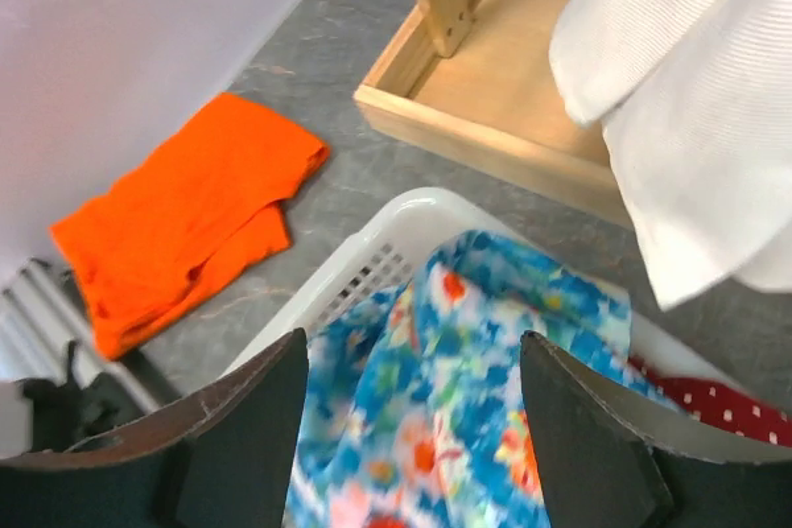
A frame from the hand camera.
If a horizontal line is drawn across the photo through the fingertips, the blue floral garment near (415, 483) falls below it.
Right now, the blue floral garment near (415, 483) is 11.1 centimetres from the gripper tips.
